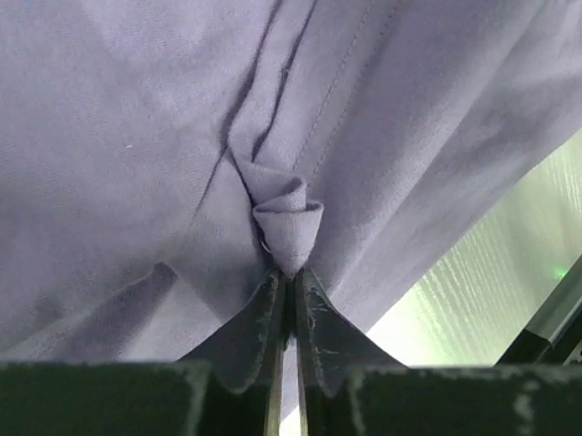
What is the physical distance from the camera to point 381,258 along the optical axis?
0.186 m

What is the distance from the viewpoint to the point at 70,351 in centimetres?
13.0

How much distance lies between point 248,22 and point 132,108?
0.040 m

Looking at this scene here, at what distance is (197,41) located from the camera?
125 mm

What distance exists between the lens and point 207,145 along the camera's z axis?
135 mm

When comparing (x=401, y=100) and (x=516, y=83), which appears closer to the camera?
(x=401, y=100)

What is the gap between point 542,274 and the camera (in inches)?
11.11

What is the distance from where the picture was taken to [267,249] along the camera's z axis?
0.154 metres

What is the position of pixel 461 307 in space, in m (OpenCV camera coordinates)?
(0.086, 0.045, 0.240)

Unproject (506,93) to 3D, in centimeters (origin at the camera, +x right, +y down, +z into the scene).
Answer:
(9.2, -5.3, 20.1)

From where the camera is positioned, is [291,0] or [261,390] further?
[291,0]

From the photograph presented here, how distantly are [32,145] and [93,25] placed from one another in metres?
0.031

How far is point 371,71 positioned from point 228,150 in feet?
0.183

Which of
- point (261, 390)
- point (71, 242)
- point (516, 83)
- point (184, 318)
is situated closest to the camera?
point (261, 390)

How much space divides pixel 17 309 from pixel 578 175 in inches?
11.15

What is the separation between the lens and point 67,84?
0.110 meters

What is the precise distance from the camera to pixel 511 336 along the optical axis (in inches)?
11.12

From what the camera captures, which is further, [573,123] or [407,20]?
[573,123]

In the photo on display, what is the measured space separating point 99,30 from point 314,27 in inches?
2.46

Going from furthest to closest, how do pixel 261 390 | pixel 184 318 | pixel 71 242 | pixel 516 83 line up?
pixel 516 83
pixel 184 318
pixel 71 242
pixel 261 390

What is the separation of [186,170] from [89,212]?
0.091ft

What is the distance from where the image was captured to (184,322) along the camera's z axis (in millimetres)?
148

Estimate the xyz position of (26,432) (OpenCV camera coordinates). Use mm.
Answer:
(-17, 14, 30)
